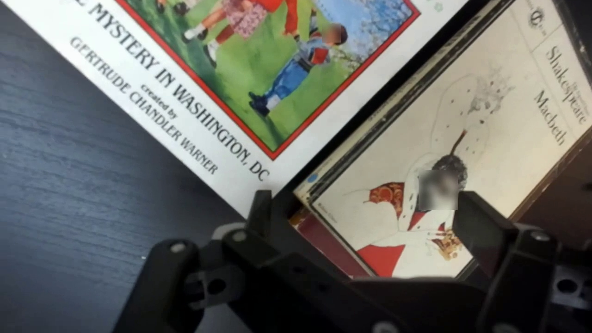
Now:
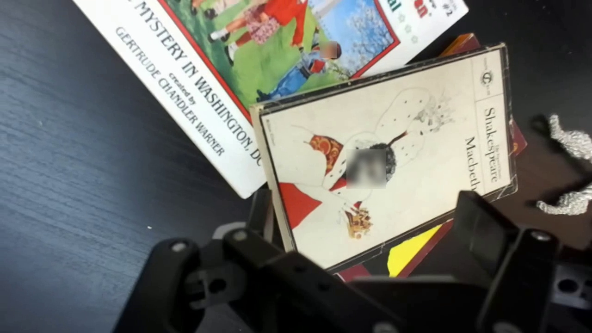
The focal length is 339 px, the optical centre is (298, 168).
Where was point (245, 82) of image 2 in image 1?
[233, 85]
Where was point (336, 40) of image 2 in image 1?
[339, 22]
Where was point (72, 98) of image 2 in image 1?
[36, 125]
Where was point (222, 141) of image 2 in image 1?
[212, 157]
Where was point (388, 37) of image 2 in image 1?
[405, 9]
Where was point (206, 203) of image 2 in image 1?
[203, 226]
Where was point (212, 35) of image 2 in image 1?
[187, 34]
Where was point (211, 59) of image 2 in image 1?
[188, 63]
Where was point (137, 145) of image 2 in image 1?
[117, 170]
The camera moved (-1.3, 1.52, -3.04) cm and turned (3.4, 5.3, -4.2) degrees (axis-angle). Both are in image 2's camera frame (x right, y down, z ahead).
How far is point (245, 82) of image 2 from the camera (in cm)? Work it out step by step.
Same point in image 1: (233, 85)
Lens distortion: small
Corrected for the turn = (233, 85) rotated by (-3.4, -5.3, 4.2) degrees = (207, 99)
Disparity in x = 207 - 245 = -38 px
Pixels from centre = 207 - 298 = -91 px
Depth = (focal length * move right - pixels from centre * move ahead) / disparity = (339 * (-1.3) - (-91) * (-3.04)) / (-38) = (-440.7 - 276.64) / (-38) = -717.34 / (-38) = 18.9 cm
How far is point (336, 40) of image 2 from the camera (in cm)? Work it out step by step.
Same point in image 1: (339, 22)
Lens distortion: small
Corrected for the turn = (339, 22) rotated by (-3.4, -5.3, 4.2) degrees = (316, 48)
Disparity in x = 316 - 336 = -20 px
Pixels from centre = 316 - 298 = 18 px
Depth = (focal length * move right - pixels from centre * move ahead) / disparity = (339 * (-1.3) - 18 * (-3.04)) / (-20) = (-440.7 - (-54.72)) / (-20) = -385.98 / (-20) = 19.3 cm
